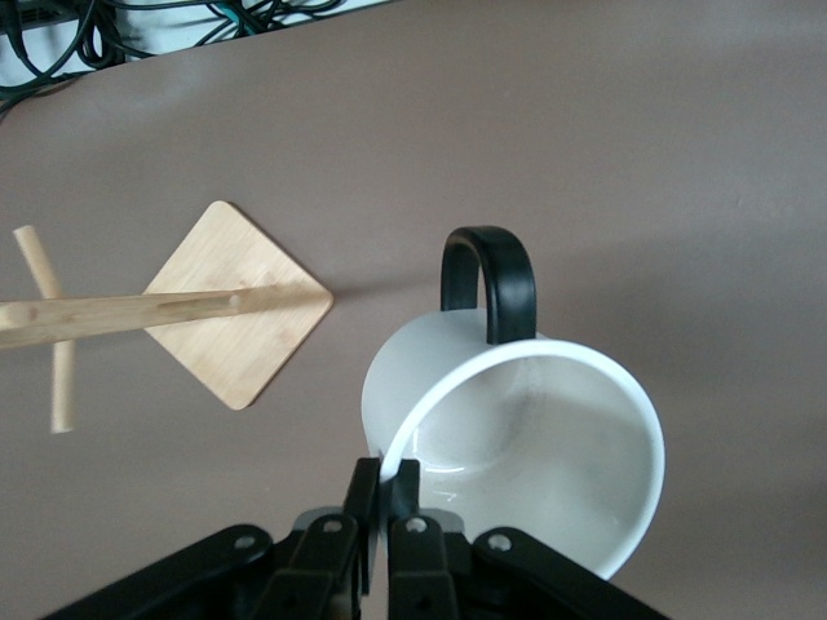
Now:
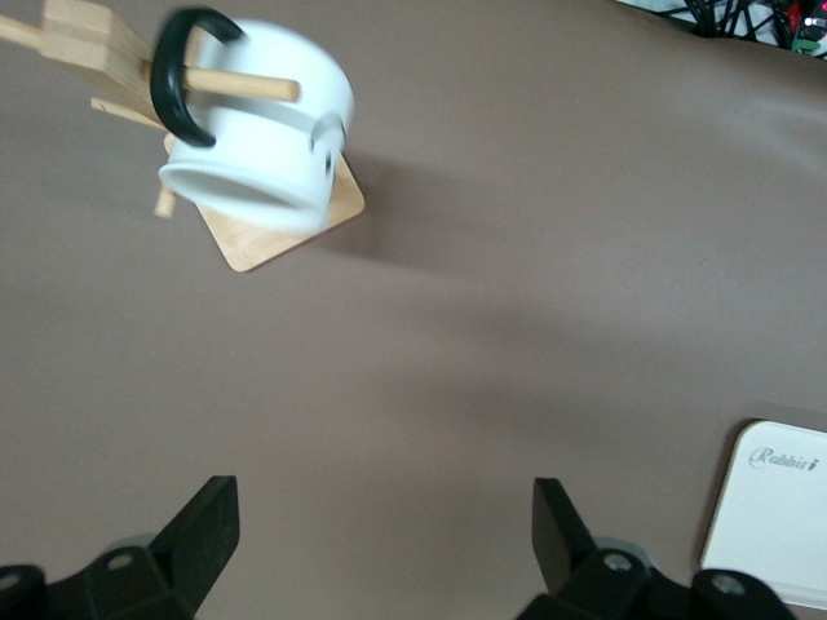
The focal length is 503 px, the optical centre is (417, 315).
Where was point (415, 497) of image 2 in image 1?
hidden
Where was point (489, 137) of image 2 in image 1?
[428, 174]
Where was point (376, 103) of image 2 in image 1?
[304, 193]
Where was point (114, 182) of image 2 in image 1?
[108, 368]
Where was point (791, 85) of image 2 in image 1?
out of view
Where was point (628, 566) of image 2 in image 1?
on the gripper
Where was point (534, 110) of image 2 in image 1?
[464, 125]
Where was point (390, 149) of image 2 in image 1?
[335, 231]
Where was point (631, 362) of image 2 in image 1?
[695, 348]
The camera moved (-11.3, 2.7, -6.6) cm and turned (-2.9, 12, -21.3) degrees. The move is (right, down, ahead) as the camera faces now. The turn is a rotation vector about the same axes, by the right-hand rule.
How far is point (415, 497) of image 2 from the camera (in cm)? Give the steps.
Match in image 1: hidden, so can't triangulate
Depth by eye ≈ 58.6 cm
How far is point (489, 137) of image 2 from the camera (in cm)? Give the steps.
Match in image 1: (428, 174)
Lens distortion: small
Without the rotation = (428, 174) rotated by (2.9, -12, 21.3) degrees = (380, 140)
Shift in x = 380 − 489 = -109 px
Pixels from centre = 380 − 417 = -37 px
Depth = (focal length × move right − pixels from centre × move ahead) / shift = (503 × (-11.3) − (-37) × (-6.6)) / (-109) = (-5683.9 − 244.2) / (-109) = -5928.1 / (-109) = 54.4 cm
